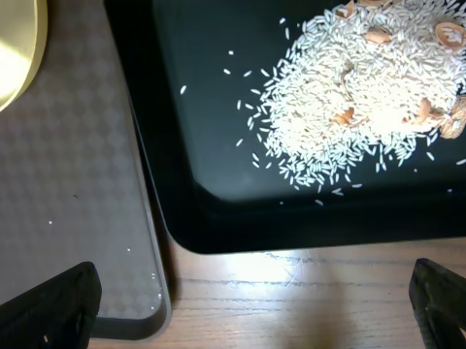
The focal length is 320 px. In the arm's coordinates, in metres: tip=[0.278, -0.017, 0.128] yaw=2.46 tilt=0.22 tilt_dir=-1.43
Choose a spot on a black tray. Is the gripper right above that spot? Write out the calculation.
Black tray: at (214, 145)
Spot straight below the gripper: (280, 168)
Offset right in the image ~ -0.049 m
Offset up in the image ~ 0.014 m
Image right, in the arm's axes = (cos(yaw), sin(yaw)) = (cos(2.46), sin(2.46)) = (-0.777, 0.630)
Image up, in the arm's axes = (-sin(yaw), cos(yaw)) = (-0.630, -0.777)
Move = offset right * image right + offset up * image up = -0.049 * (-0.777, 0.630) + 0.014 * (-0.630, -0.777) = (0.029, -0.042) m
Target = tip + move = (0.278, -0.017) + (0.029, -0.042) = (0.307, -0.059) m
Length of the move = sqrt(0.029**2 + (-0.042)**2) = 0.051 m
Lined up (within 0.02 m)? 0.051 >= 0.02, so no
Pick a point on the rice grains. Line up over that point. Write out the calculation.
Rice grains: at (378, 88)
Spot straight below the gripper: (280, 168)
Offset right in the image ~ 0.058 m
Offset up in the image ~ 0.056 m
Image right, in the arm's axes = (cos(yaw), sin(yaw)) = (cos(2.46), sin(2.46)) = (-0.777, 0.630)
Image up, in the arm's axes = (-sin(yaw), cos(yaw)) = (-0.630, -0.777)
Move = offset right * image right + offset up * image up = 0.058 * (-0.777, 0.630) + 0.056 * (-0.630, -0.777) = (-0.080, -0.007) m
Target = tip + move = (0.278, -0.017) + (-0.080, -0.007) = (0.198, -0.024) m
Length of the move = sqrt((-0.080)**2 + (-0.007)**2) = 0.080 m
Already lined up (within 0.02 m)? 0.080 >= 0.02, so no
